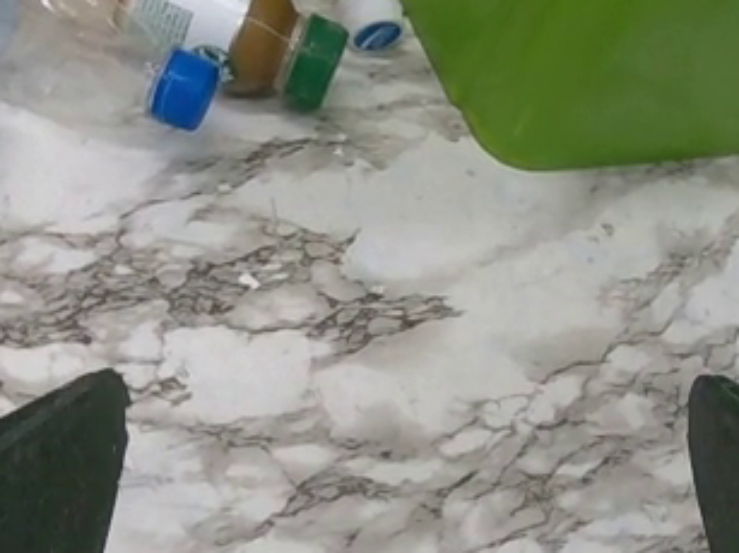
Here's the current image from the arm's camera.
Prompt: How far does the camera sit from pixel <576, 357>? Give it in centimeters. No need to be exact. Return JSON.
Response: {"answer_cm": 42}

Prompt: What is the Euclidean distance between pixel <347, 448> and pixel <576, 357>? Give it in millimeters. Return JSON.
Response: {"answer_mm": 118}

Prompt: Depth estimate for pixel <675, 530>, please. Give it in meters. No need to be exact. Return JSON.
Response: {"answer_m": 0.38}

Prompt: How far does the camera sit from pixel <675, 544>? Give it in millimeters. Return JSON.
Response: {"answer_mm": 378}

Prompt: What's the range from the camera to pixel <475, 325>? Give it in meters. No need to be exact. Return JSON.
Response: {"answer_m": 0.41}

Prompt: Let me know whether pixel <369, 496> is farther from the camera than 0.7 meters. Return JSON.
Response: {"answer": false}

